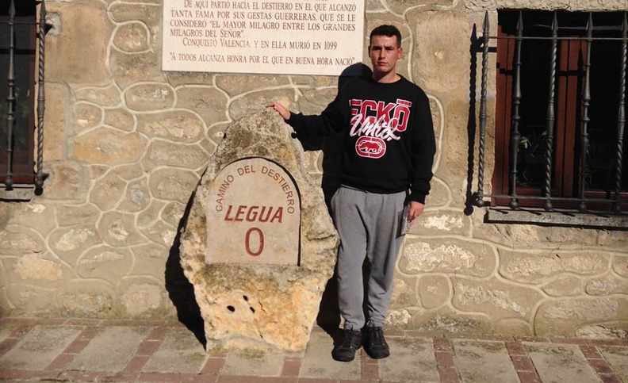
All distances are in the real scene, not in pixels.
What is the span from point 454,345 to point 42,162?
3.04 metres

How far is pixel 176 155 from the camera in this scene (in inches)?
199

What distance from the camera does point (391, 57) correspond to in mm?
4477

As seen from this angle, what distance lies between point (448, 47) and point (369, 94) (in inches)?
30.8

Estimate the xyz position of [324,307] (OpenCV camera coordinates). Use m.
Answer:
(0.07, 0.81, 5.12)

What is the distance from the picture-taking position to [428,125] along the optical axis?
177 inches

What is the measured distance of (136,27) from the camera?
16.4 feet

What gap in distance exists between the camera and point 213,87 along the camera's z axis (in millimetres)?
5008

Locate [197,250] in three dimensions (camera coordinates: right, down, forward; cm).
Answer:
(-71, 36, 447)

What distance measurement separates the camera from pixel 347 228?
14.9 ft

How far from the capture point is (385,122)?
4484 millimetres

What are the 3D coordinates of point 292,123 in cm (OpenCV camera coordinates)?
(-14, -44, 473)

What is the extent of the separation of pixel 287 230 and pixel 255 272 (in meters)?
0.32

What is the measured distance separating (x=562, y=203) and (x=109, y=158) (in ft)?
10.3

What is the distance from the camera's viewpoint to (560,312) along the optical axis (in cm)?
495

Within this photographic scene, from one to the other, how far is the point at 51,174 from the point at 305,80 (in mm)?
1870

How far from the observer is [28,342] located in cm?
469

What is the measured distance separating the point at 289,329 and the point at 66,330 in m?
1.58
